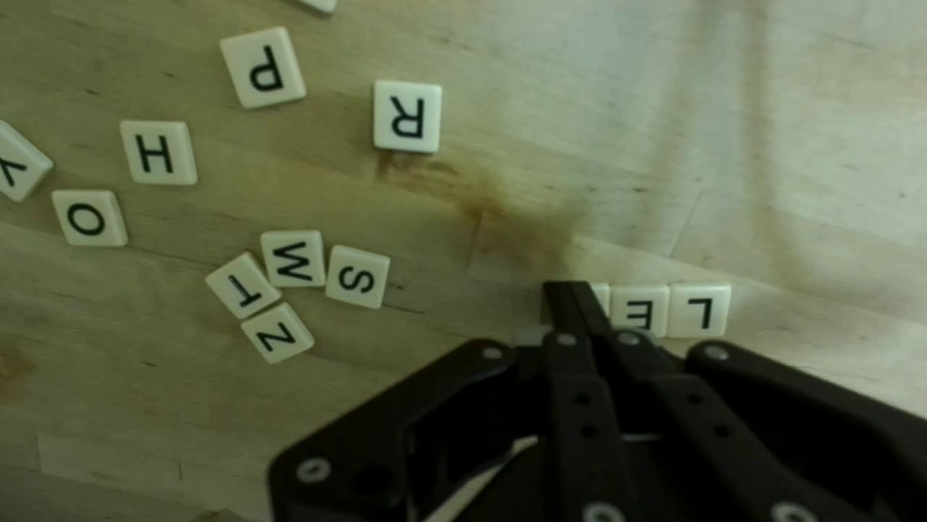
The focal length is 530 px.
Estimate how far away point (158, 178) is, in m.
0.161
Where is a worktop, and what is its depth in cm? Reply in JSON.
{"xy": [833, 167], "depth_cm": 15.2}
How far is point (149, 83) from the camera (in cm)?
15.3
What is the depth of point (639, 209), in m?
0.161
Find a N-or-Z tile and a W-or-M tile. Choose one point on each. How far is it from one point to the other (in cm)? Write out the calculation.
N-or-Z tile: pixel (278, 333), depth ≈ 18.5 cm
W-or-M tile: pixel (292, 258), depth ≈ 17.1 cm
Gap across the image ≈ 2.8 cm
Depth gap = 18.5 - 17.1 = 1.4 cm
Total distance = √(gap across the image² + depth gap²) = √(2.8² + 1.4²) = 3.1 cm
